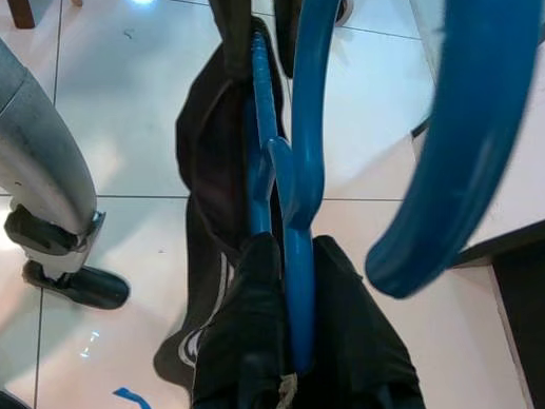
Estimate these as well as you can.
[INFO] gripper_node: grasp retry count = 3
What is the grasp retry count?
3 retries

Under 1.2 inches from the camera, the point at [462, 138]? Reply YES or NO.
NO

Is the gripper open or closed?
Can't tell for sure from this view.

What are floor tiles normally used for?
They cover a floor with a hard surface that is easy to clean.

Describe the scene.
The view looks down at a floor of shiny, light-coloured tiles. Glossy blue curved parts and dark, fabric-like items fill the middle and right of the view. A grey leg-like part with a black end stands on the left.

